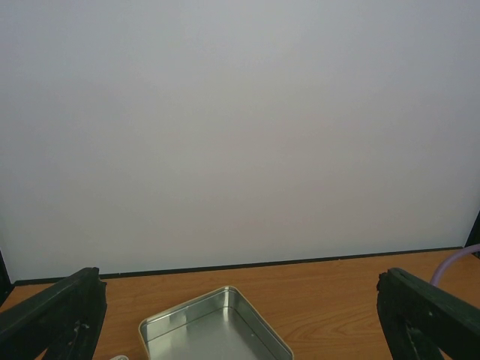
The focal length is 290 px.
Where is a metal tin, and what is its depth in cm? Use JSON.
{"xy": [217, 325], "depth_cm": 52.8}
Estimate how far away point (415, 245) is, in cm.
82.7
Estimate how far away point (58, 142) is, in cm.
53.5
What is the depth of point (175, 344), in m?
0.487
